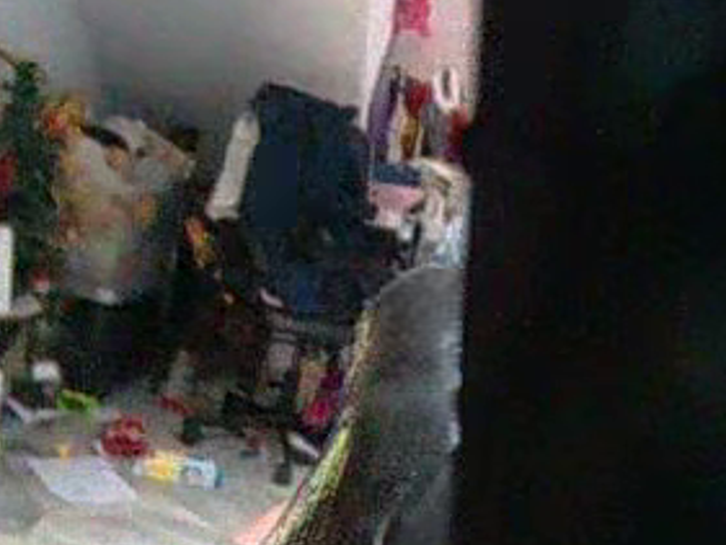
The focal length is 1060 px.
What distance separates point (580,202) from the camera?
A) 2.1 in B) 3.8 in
A) 2.1 in
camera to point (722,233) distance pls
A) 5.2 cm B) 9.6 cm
A) 5.2 cm
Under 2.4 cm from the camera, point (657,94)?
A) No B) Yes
A) No
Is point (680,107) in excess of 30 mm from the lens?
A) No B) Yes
B) Yes
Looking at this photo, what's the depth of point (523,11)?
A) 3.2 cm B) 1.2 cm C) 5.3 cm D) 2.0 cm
C) 5.3 cm
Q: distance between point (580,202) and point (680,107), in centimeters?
0.7 cm
